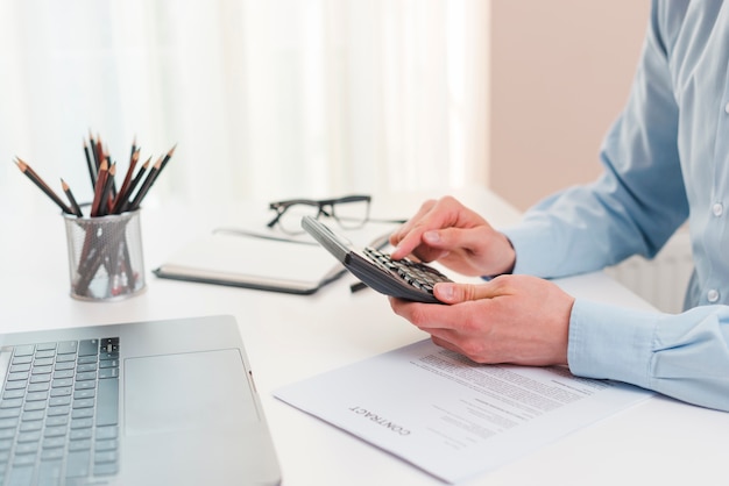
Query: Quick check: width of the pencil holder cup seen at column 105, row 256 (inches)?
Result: It measures about 3.7 in.
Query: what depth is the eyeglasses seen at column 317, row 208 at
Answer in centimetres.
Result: Roughly 189.3 cm from the viewpoint.
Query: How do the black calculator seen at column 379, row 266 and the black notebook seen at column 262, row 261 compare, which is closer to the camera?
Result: The closer one is the black calculator.
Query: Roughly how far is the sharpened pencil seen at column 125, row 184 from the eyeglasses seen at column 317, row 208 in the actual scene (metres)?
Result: Straight line: 0.443 m.
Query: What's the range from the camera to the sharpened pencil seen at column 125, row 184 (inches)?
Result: It's roughly 59.0 in from the lens.
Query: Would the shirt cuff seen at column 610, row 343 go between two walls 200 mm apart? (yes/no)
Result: Yes.
